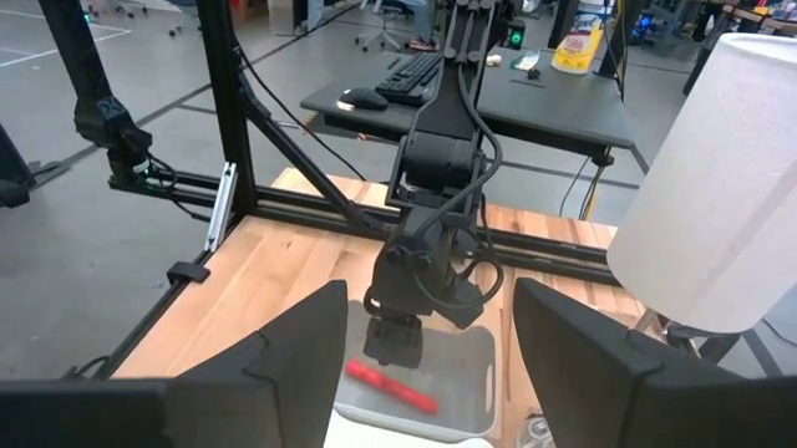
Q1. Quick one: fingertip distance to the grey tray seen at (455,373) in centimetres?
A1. 42.8

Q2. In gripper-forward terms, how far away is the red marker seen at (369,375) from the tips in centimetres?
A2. 28.2

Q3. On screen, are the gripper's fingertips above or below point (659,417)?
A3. above

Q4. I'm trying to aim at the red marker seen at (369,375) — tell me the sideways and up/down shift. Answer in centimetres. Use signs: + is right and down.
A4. [-4.1, 27.1]

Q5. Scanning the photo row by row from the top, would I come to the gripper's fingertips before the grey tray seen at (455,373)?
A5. yes

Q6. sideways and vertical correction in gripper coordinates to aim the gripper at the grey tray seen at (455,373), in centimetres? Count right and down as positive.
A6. [6.3, 29.1]

